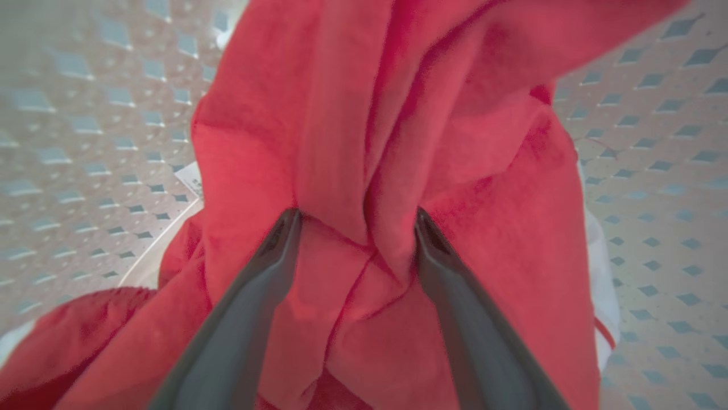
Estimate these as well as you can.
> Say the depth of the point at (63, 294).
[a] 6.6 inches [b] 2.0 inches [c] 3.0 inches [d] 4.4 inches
d
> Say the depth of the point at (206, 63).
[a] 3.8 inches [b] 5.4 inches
a
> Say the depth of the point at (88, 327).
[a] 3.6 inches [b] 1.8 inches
a
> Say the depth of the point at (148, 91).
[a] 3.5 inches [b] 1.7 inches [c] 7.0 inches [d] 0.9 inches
a
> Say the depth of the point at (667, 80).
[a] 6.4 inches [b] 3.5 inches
b
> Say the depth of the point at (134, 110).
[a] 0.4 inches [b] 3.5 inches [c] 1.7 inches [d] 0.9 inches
b
